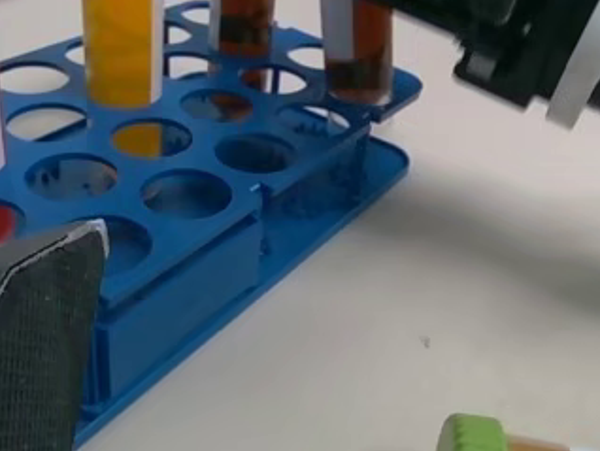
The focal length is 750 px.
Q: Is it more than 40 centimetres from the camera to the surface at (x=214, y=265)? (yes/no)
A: No.
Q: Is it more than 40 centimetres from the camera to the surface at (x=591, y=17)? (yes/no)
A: No.
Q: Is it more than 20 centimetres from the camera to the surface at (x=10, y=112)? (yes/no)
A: Yes.
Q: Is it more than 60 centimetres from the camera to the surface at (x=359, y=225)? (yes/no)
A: No.
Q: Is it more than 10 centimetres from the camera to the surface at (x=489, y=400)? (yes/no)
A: Yes.
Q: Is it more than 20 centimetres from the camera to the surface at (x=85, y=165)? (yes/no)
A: Yes.
